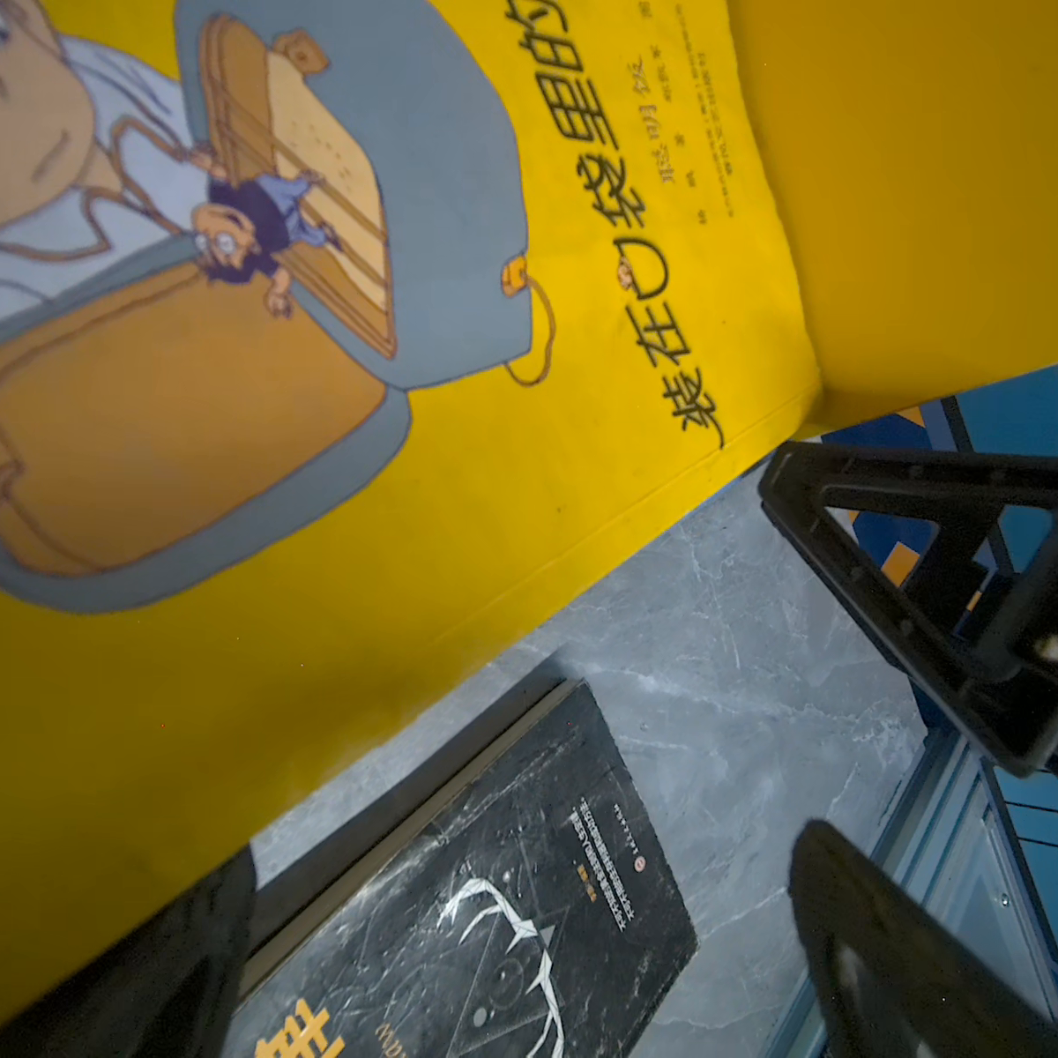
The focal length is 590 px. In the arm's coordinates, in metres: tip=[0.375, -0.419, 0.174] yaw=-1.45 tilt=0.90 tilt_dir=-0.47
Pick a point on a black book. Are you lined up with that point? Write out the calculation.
Black book: at (503, 938)
Spot straight below the gripper: (519, 862)
Offset right in the image ~ 0.091 m (measured parallel to the ground, though from here the point appears left of the landing spot)
Offset up in the image ~ -0.070 m
Image right, in the arm's axes = (cos(yaw), sin(yaw)) = (cos(-1.45), sin(-1.45)) = (0.121, -0.993)
Image up, in the arm's axes = (-sin(yaw), cos(yaw)) = (0.993, 0.121)
Move = offset right * image right + offset up * image up = 0.091 * (0.121, -0.993) + (-0.070) * (0.993, 0.121) = (-0.058, -0.099) m
New position = tip + move = (0.375, -0.419) + (-0.058, -0.099) = (0.317, -0.518) m
Distance to move = sqrt((-0.058)**2 + (-0.099)**2) = 0.115 m
Lined up (within 0.02 m)? 0.115 >= 0.02, so no
